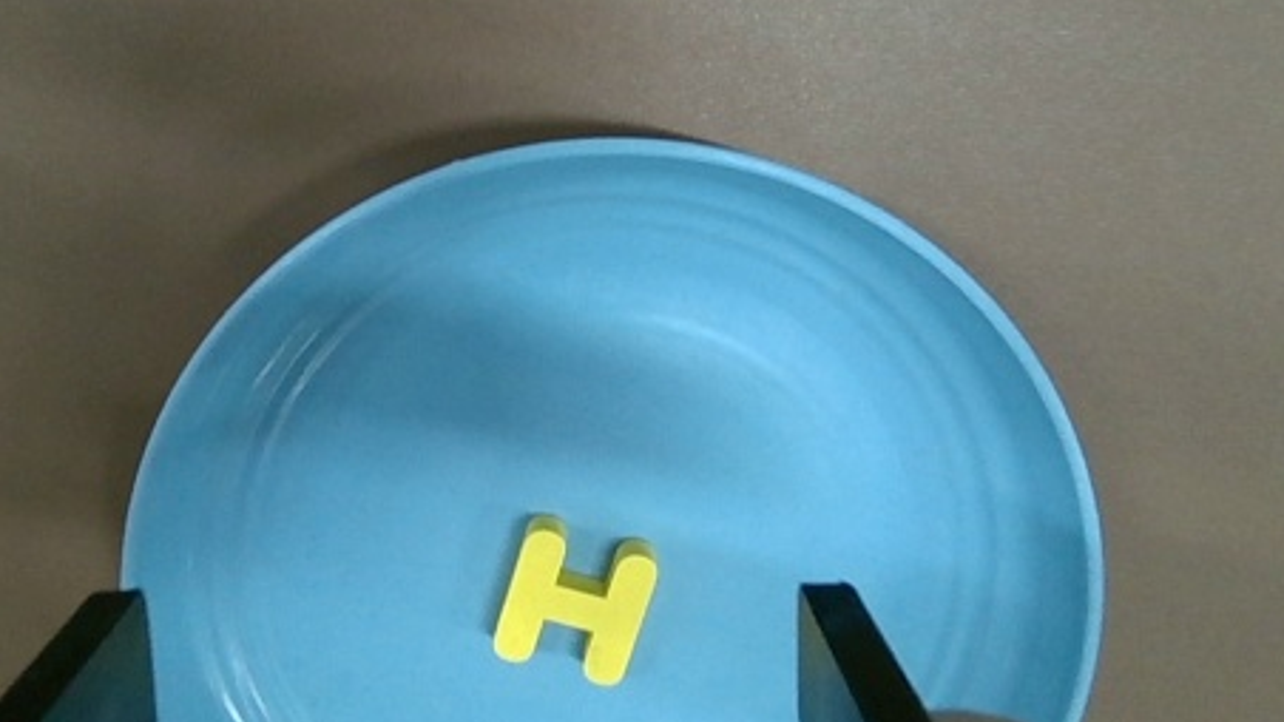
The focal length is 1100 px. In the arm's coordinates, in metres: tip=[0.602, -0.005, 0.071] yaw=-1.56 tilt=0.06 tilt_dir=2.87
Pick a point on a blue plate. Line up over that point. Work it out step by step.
Blue plate: at (686, 351)
Where the gripper would land: (499, 424)
Offset right in the image ≈ 0.039 m
Offset up in the image ≈ 0.017 m
Image right, in the arm's axes = (cos(yaw), sin(yaw)) = (cos(-1.56), sin(-1.56)) = (0.011, -1.000)
Image up, in the arm's axes = (-sin(yaw), cos(yaw)) = (1.000, 0.011)
Move = offset right × image right + offset up × image up = 0.039 × (0.011, -1.000) + 0.017 × (1.000, 0.011) = (0.017, -0.039) m
New position = tip + move = (0.602, -0.005) + (0.017, -0.039) = (0.619, -0.044) m
Distance to move = √(0.017² + (-0.039)²) = 0.043 m
Lined up before the move (within 0.02 m)? 0.043 ≥ 0.02, so no
